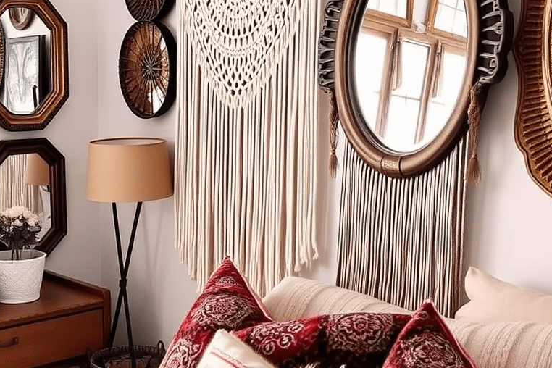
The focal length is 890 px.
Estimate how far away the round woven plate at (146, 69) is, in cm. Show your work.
Edge pixels: (147, 22), (146, 118)
True size ~ 37.3 cm
Size in the image = sqrt((147 - 146)**2 + (118 - 22)**2) = 96 px
Depth = focal length * true size / size in the image = 890 * 37.3 / 96 = 345.8 cm
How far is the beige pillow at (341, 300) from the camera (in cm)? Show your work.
Edge pixels: (271, 317), (412, 311)
True size ~ 33.0 cm
Size in the image = sqrt((412 - 271)**2 + (317 - 311)**2) = 141 px
Depth = focal length * true size / size in the image = 890 * 33.0 / 141 = 208.3 cm
